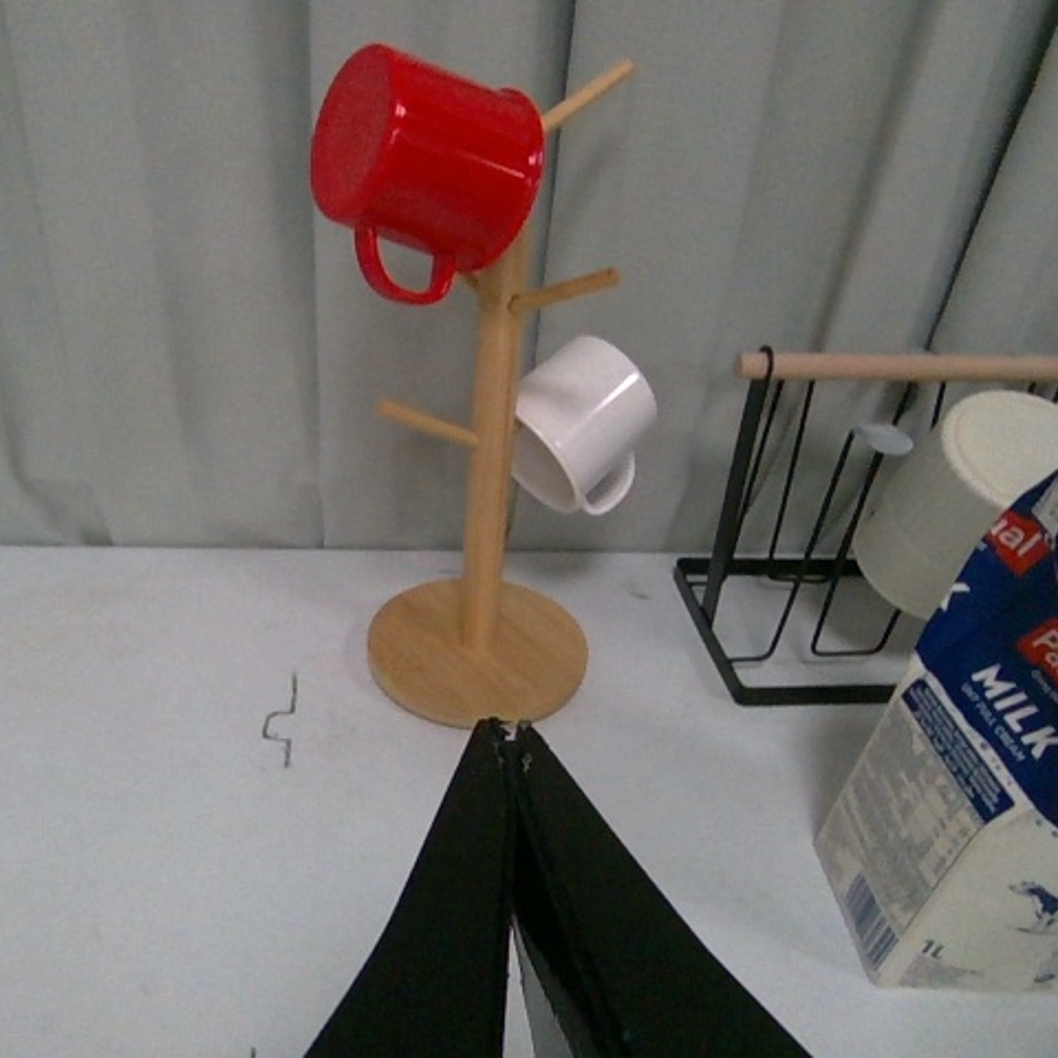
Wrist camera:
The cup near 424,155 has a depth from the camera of 32 cm.
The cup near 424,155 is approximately 9 cm in width.
